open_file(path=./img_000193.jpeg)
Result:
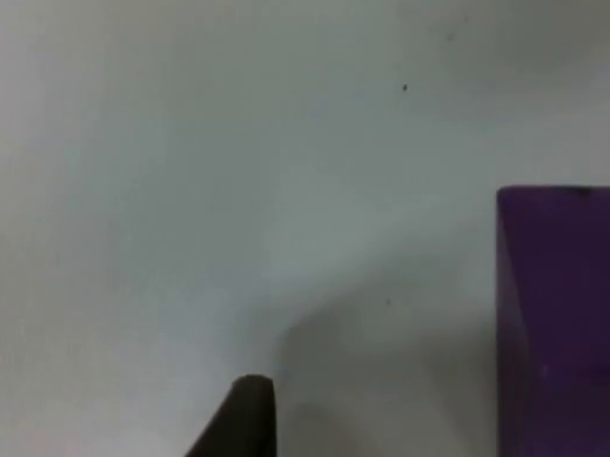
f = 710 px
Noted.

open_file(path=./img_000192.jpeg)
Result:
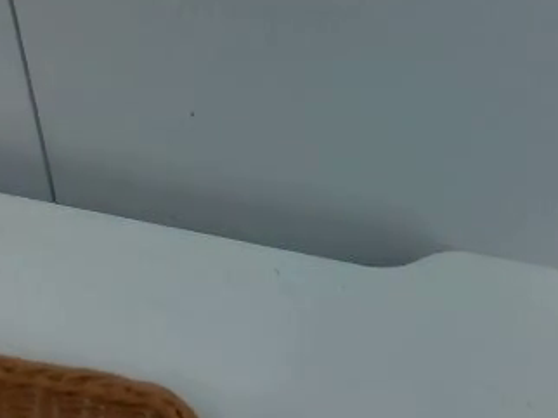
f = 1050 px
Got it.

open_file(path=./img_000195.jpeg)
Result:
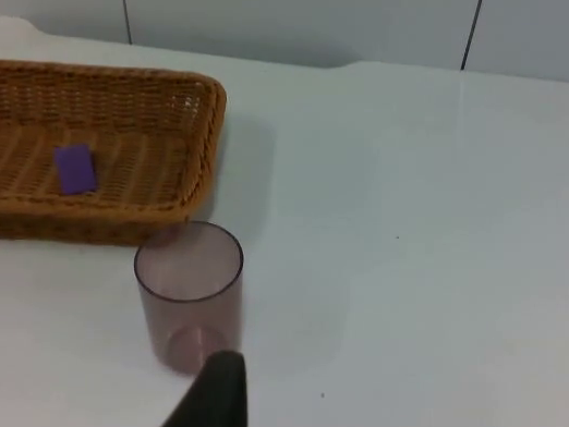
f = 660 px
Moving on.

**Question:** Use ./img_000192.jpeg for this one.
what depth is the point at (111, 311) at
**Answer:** 26.8 in

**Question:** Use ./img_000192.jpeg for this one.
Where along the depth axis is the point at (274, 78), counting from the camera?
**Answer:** 25.4 in

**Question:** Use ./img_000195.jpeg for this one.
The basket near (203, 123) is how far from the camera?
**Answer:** 23.6 in

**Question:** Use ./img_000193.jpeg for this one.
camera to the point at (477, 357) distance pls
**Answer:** 5.1 in

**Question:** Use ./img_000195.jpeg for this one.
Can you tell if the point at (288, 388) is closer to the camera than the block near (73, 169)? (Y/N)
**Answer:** Y

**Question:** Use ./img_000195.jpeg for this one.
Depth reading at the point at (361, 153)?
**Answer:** 26.0 in

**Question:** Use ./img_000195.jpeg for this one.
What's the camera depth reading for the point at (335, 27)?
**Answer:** 30.3 in

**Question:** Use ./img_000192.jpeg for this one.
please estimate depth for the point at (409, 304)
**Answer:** 27.2 in

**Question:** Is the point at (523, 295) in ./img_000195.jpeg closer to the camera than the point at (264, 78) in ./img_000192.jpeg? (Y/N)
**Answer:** Y

